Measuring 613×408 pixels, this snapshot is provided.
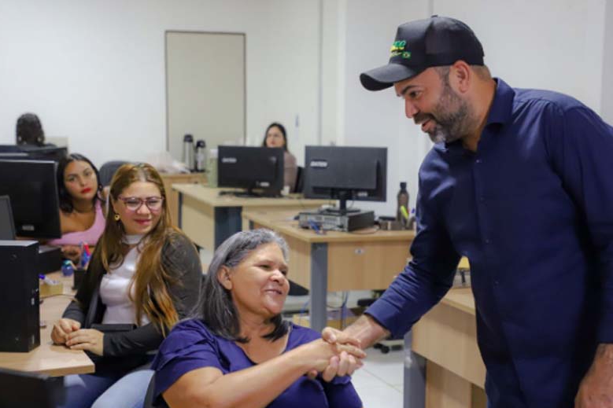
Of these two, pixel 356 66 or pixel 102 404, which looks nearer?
pixel 102 404

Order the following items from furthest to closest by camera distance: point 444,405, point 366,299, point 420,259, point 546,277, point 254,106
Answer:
point 254,106 > point 366,299 > point 444,405 > point 420,259 > point 546,277

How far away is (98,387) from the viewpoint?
111 inches

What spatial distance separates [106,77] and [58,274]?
5353 millimetres

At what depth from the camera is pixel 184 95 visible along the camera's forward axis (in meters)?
8.92

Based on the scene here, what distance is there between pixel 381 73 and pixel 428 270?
1.91ft

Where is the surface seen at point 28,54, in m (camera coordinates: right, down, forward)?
(-2.88, -1.55, 8.34)

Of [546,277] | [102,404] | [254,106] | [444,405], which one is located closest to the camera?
[546,277]

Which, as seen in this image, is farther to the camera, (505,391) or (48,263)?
(48,263)

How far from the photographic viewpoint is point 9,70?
8300 millimetres

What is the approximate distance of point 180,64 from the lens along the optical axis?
349 inches

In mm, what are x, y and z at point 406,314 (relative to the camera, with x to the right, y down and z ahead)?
(258, 285, 2076)

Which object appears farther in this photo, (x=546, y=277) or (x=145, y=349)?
(x=145, y=349)

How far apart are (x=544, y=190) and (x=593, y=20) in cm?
266

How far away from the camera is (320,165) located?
5018mm

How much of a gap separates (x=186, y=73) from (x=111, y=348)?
256 inches

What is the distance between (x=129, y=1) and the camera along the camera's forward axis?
28.2ft

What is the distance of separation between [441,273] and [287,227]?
290cm

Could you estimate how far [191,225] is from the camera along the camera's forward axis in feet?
23.7

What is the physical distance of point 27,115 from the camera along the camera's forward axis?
6.97 metres

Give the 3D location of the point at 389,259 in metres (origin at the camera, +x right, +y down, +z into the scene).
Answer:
(0.50, 0.33, 4.85)

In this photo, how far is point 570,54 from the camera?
4605 millimetres

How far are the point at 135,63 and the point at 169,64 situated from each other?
366 mm
